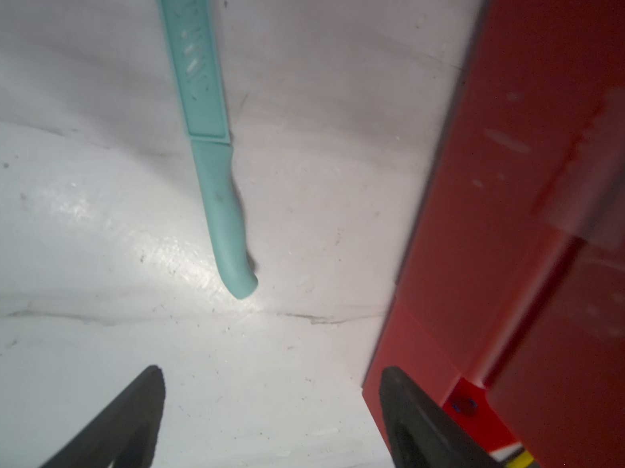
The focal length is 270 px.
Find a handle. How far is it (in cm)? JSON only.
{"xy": [211, 154], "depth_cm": 12.4}
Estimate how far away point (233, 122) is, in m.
0.12
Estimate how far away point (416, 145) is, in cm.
15.5
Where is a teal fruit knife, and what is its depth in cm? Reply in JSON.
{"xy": [184, 9], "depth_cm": 10.2}
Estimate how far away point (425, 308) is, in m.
0.17
